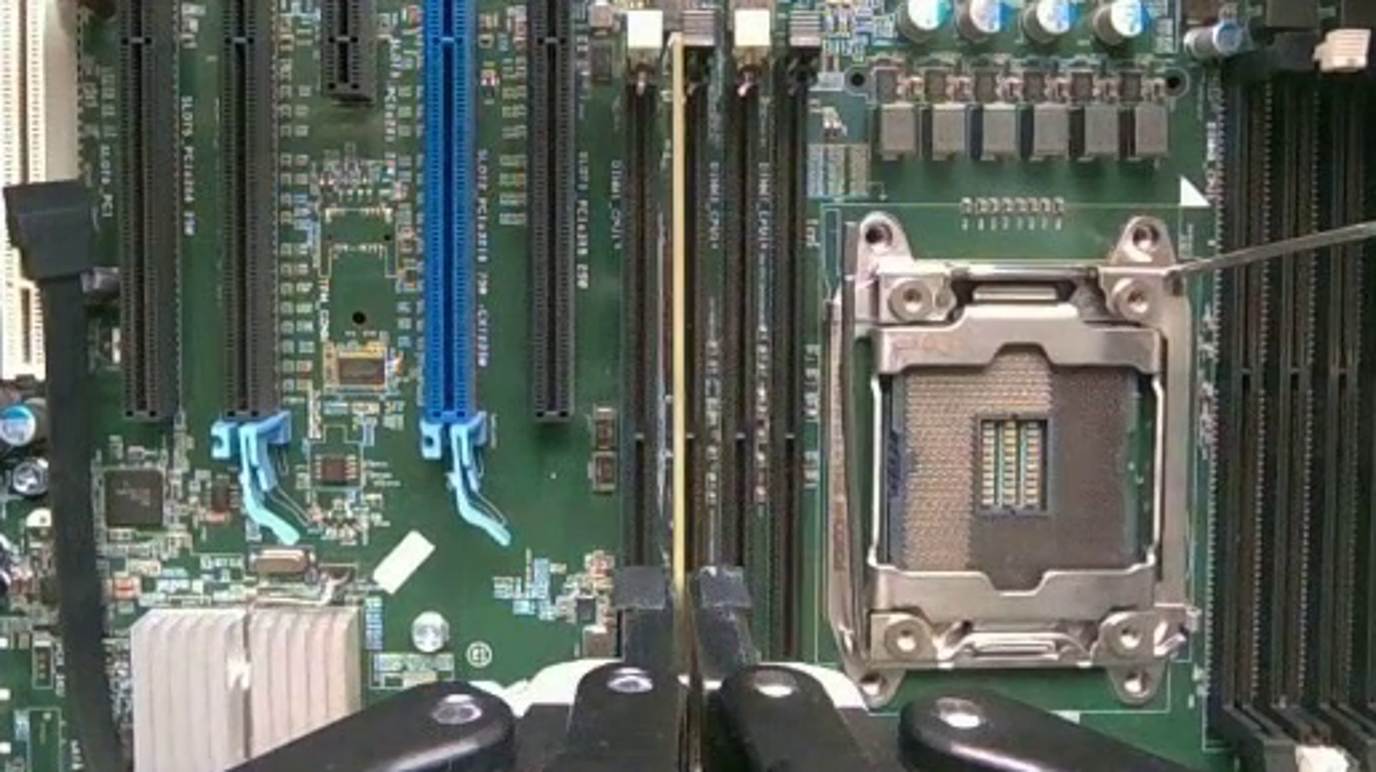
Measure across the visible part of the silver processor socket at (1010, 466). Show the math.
Physical span ≈ 8.3 cm
Opposite edges: (1008, 264), (1013, 667)
Span in the image = √((1013 − 1008)² + (667 − 264)²) = 403 px
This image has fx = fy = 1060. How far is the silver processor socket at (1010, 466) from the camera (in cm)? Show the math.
Depth = focal length × physical span / span in the image = 1060 × 8.3 / 403 = 21.8 cm
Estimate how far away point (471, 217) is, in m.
0.212
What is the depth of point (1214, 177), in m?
0.218
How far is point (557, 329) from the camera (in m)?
0.209
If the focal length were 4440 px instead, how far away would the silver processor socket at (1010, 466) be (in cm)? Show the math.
Depth = focal length × physical span / span in the image = 4440 × 8.3 / 403 = 91.4 cm
